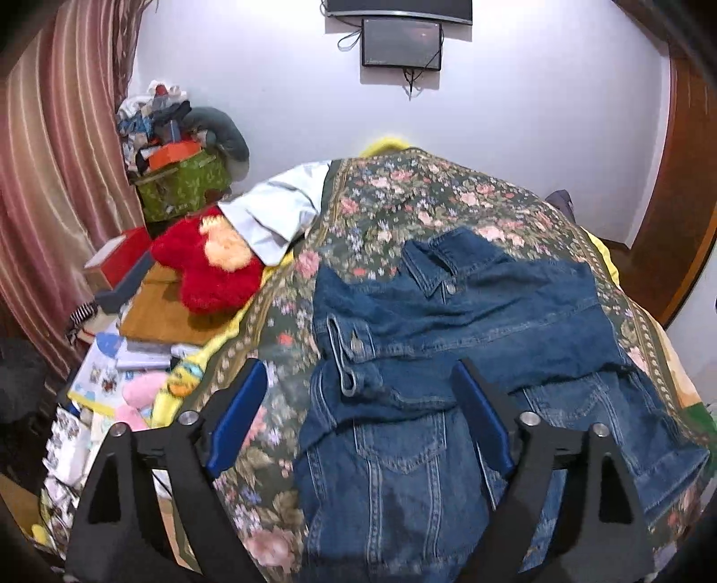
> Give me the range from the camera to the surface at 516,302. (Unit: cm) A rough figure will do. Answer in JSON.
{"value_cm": 38}
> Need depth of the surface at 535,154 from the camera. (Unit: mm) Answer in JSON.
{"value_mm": 1305}
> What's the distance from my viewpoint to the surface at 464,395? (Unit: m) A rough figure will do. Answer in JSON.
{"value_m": 0.10}
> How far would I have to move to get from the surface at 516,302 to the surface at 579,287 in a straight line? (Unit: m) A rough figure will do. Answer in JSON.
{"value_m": 0.12}
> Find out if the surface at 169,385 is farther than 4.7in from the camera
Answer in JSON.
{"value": true}
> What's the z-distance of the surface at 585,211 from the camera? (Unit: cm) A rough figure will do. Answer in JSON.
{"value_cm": 146}
